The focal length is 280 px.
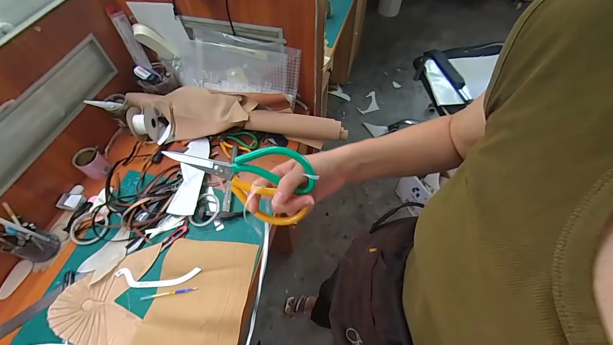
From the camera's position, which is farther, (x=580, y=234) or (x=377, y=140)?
(x=377, y=140)

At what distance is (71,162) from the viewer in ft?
2.371

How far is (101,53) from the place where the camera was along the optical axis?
753 millimetres

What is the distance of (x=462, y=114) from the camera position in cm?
40.3

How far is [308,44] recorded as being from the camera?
0.751 m

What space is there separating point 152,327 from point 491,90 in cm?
70.8

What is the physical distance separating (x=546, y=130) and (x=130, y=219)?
2.605 ft

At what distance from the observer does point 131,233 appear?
0.674 m

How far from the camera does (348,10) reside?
136.6 centimetres

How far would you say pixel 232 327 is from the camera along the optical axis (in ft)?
1.904

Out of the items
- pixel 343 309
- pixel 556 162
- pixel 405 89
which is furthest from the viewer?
pixel 405 89

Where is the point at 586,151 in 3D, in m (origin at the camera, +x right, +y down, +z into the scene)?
(0.179, -0.013, 0.182)

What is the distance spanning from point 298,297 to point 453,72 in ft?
3.819

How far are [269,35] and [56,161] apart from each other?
25.42 inches

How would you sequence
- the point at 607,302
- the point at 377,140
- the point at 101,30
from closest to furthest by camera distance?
the point at 607,302 → the point at 377,140 → the point at 101,30

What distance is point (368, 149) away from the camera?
15.75 inches

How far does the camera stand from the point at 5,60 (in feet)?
1.820

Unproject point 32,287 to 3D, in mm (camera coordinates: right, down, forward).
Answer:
(-627, 264, 620)

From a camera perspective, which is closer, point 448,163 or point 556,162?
point 556,162

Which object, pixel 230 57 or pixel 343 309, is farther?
pixel 230 57

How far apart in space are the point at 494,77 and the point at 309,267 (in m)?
1.249

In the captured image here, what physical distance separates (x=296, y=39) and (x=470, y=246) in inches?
26.14

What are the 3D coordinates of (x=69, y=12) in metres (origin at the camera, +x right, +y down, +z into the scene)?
(-0.588, -0.396, 0.668)
